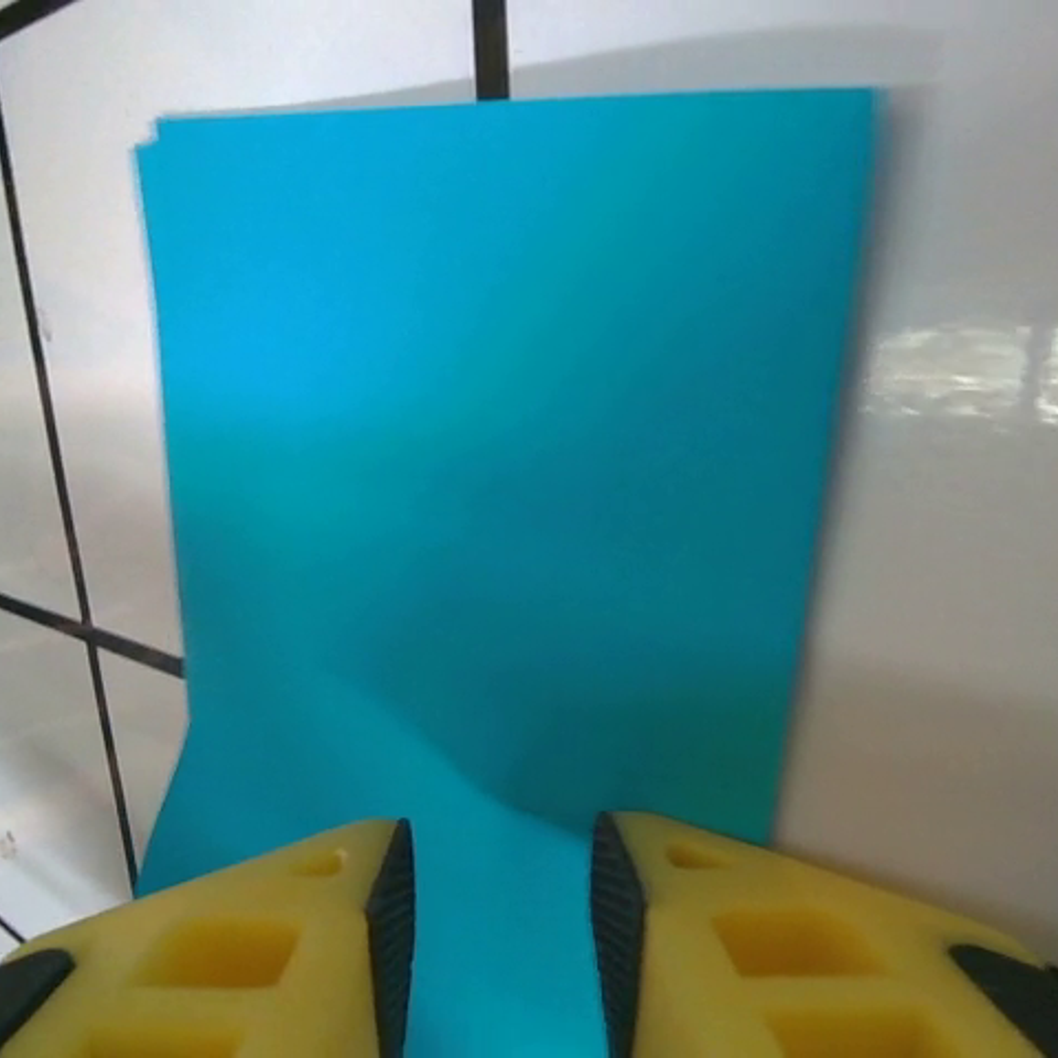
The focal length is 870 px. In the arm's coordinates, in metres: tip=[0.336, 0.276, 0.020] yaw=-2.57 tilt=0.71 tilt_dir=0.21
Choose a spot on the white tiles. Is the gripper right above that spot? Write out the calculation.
White tiles: at (333, 49)
Going straight down, the gripper lands at: (546, 829)
Error right in the picture ≈ -0.024 m
Error up in the picture ≈ 0.085 m
Picture right, in the arm's axes = (cos(yaw), sin(yaw)) = (cos(-2.57), sin(-2.57)) = (-0.841, -0.541)
Picture up, in the arm's axes = (-sin(yaw), cos(yaw)) = (0.541, -0.841)
Move = error right × picture right + error up × picture up = -0.024 × (-0.841, -0.541) + 0.085 × (0.541, -0.841) = (0.066, -0.059) m
Target = tip + move = (0.336, 0.276) + (0.066, -0.059) = (0.402, 0.217) m
Distance to move = √(0.066² + (-0.059)²) = 0.089 m
Lined up (within 0.02 m)? 0.089 ≥ 0.02, so no
